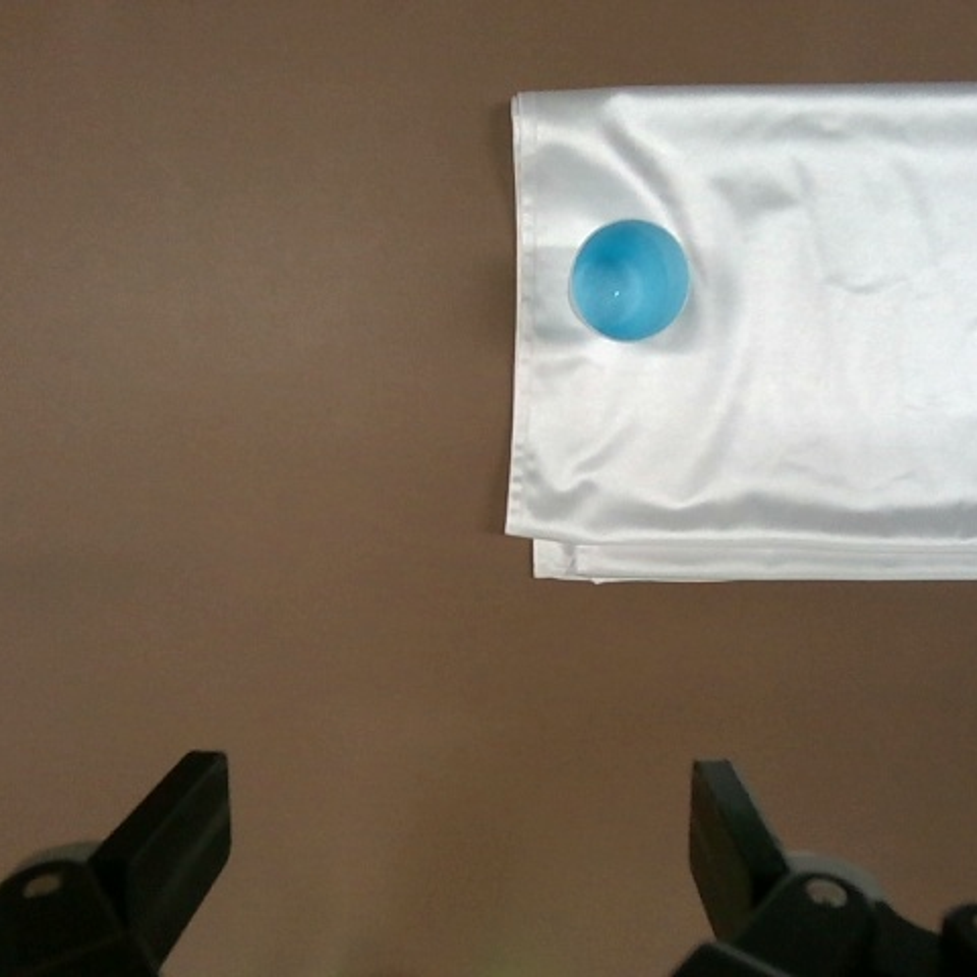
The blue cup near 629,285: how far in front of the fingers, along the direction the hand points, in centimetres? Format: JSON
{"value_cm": 33.8}
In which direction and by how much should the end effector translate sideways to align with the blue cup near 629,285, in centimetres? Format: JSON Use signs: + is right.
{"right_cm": 8.3}
